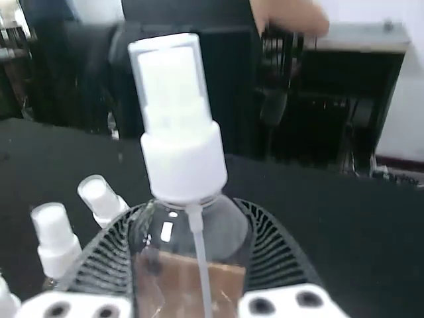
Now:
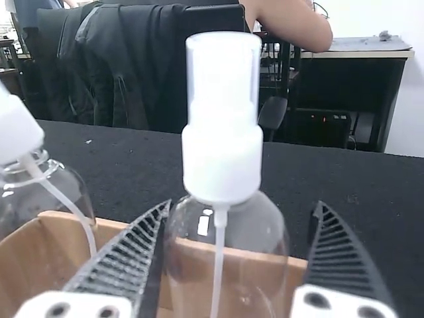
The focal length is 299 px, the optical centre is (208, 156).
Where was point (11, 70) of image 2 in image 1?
[24, 54]
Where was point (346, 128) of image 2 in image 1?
[345, 115]
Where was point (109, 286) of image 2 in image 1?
on the gripper
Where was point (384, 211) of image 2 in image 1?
[342, 224]
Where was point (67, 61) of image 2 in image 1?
[97, 76]
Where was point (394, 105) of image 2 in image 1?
[392, 94]
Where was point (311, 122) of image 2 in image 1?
[312, 109]
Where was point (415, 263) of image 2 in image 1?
[355, 263]
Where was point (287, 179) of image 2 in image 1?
[278, 197]
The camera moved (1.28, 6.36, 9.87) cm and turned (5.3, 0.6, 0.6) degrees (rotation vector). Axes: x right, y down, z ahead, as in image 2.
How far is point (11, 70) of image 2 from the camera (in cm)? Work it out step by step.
Same point in image 1: (24, 54)
Lens distortion: small
Without the rotation = (24, 54) rotated by (-5.3, -0.6, -0.6) degrees = (24, 85)
Disparity in y = 85 - 70 = 15 px
Pixels from centre = 85 - 156 = -71 px
Depth = (focal length · move down - pixels from centre · move ahead) / disparity = (299 · 6.36 - (-71) · 9.87) / 15 = (1901.64 - (-700.77)) / 15 = 2602.41 / 15 = 173.5 cm
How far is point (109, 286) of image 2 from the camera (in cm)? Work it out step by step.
Same point in image 1: it moves with the camera, so can't triangulate
Depth by eye ≈ 8.1 cm
